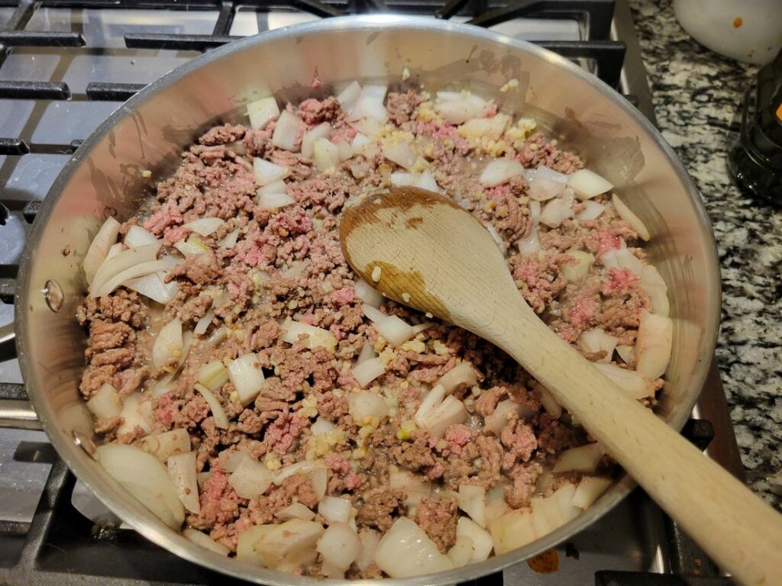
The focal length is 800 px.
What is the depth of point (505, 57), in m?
0.402
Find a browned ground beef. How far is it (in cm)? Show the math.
Location: (327, 302)
Edge pixels: (89, 342), (648, 306)
Span in pixels = sqrt((648 - 89)^2 + (342 - 306)^2) = 560 px
Real span ≈ 25.5 cm
Depth = focal length * real span / span in pixels = 800 * 25.5 / 560 = 36.4 cm
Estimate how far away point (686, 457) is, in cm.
26.6
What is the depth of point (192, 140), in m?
0.416
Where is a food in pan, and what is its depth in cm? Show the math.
Location: (350, 364)
Edge pixels: (82, 383), (664, 294)
Span in pixels = sqrt((664 - 82)^2 + (383 - 294)^2) = 589 px
Real span ≈ 26.4 cm
Depth = focal length * real span / span in pixels = 800 * 26.4 / 589 = 35.9 cm
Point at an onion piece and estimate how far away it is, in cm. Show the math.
Location: (145, 473)
Edge pixels: (105, 444), (184, 519)
Span in pixels = sqrt((184 - 105)^2 + (519 - 444)^2) = 109 px
Real span ≈ 4.3 cm
Depth = focal length * real span / span in pixels = 800 * 4.3 / 109 = 31.6 cm
